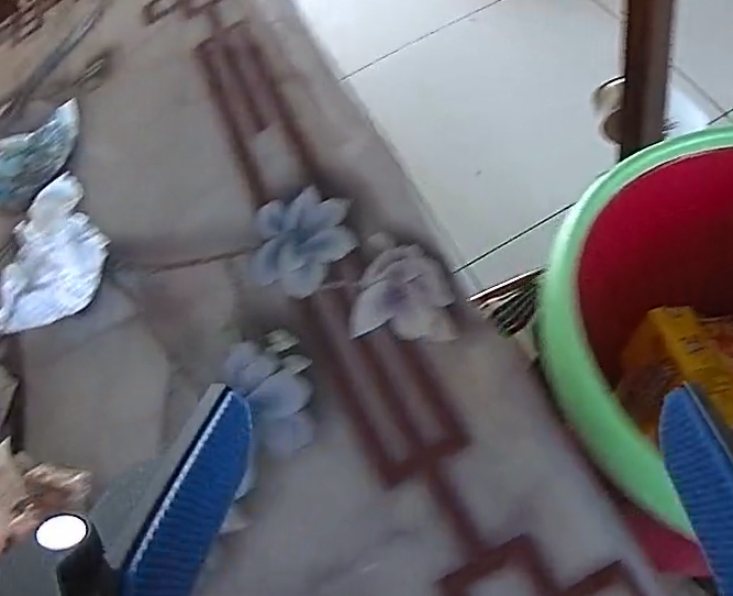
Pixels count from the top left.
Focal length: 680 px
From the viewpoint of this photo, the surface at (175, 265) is 37.6 centimetres away.
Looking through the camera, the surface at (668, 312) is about 43.5 centimetres away.
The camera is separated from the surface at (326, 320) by 32.7 centimetres.
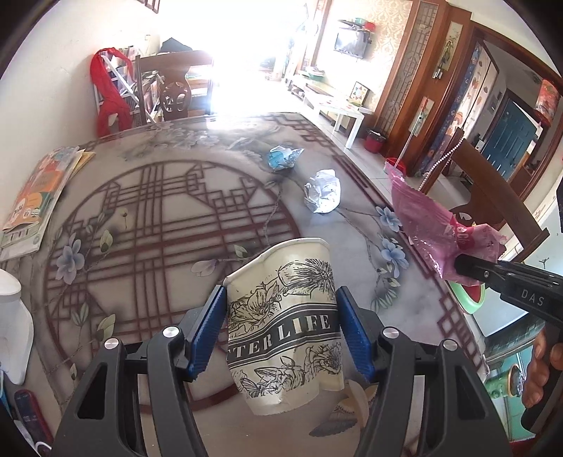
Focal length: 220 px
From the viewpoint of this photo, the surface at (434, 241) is 14.0 centimetres away.
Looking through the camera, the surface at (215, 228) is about 30.3 centimetres away.
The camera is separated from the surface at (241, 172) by 39.4 centimetres.
